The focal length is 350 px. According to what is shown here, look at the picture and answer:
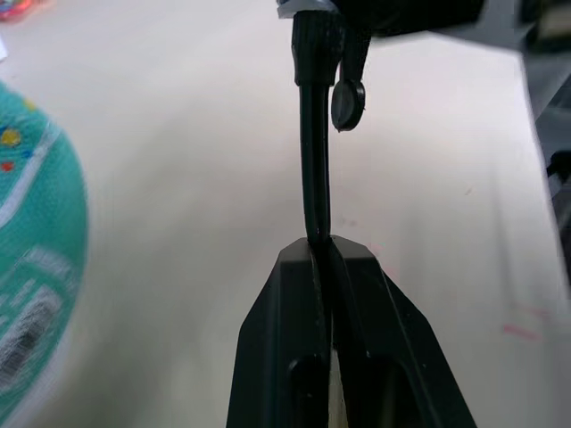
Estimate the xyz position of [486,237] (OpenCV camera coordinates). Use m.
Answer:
(0.146, 0.017, 0.252)

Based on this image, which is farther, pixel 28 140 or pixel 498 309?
pixel 498 309

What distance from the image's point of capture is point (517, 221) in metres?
0.267

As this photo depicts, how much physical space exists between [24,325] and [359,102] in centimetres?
12.7

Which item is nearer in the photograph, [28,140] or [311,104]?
[311,104]

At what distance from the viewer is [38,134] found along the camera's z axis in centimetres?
12.5

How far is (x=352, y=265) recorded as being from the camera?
0.075 meters

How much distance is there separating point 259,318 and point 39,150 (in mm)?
110

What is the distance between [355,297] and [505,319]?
0.623ft

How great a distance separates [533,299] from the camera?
21.9 centimetres

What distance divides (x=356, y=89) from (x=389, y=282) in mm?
48

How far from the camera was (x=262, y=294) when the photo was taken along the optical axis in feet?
0.246

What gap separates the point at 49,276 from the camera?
0.124 meters

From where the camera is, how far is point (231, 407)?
0.055m

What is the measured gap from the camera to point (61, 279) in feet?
0.422

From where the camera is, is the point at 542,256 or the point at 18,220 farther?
the point at 542,256

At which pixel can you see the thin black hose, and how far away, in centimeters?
(314,169), 8.6 centimeters

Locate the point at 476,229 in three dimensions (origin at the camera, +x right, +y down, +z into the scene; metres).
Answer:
(0.141, 0.012, 0.257)
